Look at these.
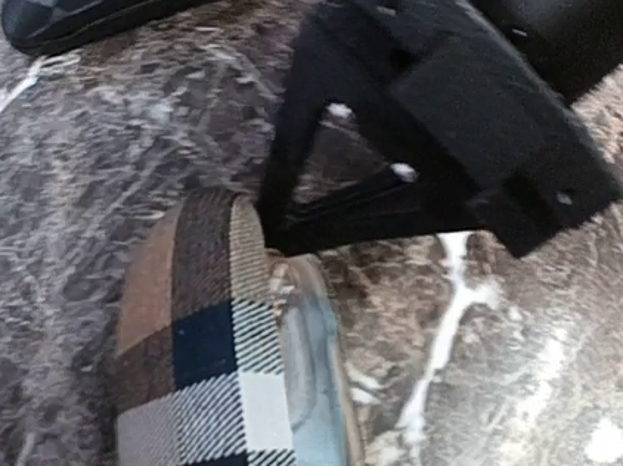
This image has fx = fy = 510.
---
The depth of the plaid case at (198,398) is 9.8cm.
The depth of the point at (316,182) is 19.5cm.
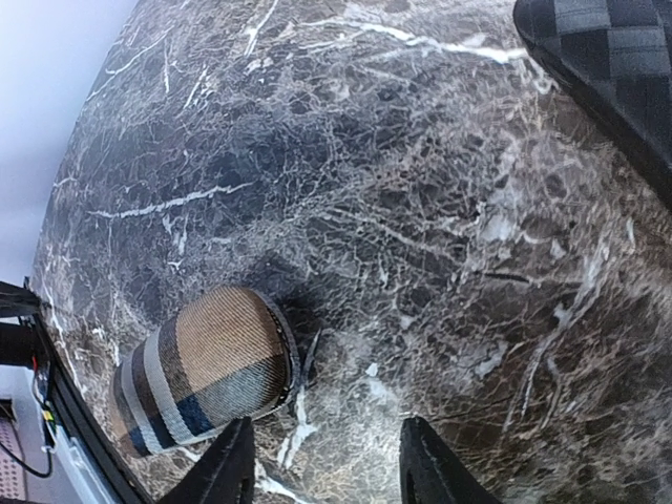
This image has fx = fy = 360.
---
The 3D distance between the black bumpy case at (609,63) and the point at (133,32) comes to 62.5cm.
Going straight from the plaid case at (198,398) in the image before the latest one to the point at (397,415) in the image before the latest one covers 8.5cm.
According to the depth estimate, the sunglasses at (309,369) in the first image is 14.8cm from the camera.
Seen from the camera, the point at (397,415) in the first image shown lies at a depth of 16.0cm.
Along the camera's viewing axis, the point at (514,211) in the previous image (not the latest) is 9.5cm out.
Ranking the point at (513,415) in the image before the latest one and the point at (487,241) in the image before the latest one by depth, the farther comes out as the point at (487,241) in the image before the latest one.
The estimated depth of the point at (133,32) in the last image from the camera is 45.2cm.
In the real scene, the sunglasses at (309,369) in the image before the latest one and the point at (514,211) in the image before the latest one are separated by 8.1cm, point to point.
